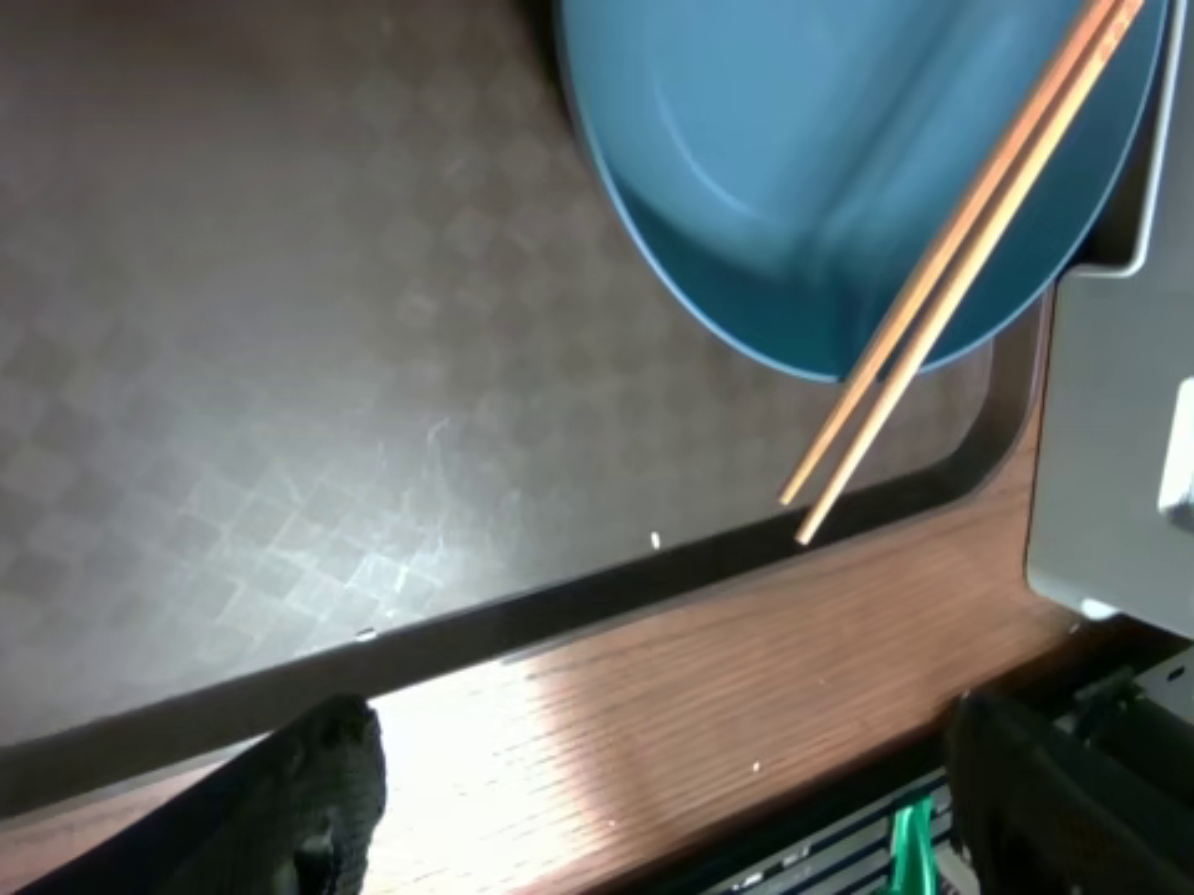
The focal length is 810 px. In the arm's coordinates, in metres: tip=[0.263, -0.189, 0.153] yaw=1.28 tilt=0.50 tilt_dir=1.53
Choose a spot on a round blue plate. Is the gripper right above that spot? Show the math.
Round blue plate: pixel (792, 120)
Going straight down, the gripper lands at: (390, 399)
Gap right in the image ≈ 0.129 m
Gap up in the image ≈ 0.077 m
Image right, in the arm's axes = (cos(yaw), sin(yaw)) = (cos(1.28), sin(1.28)) = (0.287, 0.958)
Image up, in the arm's axes = (-sin(yaw), cos(yaw)) = (-0.958, 0.287)
Move = gap right * image right + gap up * image up = 0.129 * (0.287, 0.958) + 0.077 * (-0.958, 0.287) = (-0.037, 0.146) m
Goal = tip + move = (0.263, -0.189) + (-0.037, 0.146) = (0.226, -0.043) m
Distance to move = sqrt((-0.037)^2 + 0.146^2) = 0.151 m
Lined up (within 0.02 m)? 0.151 >= 0.02, so no
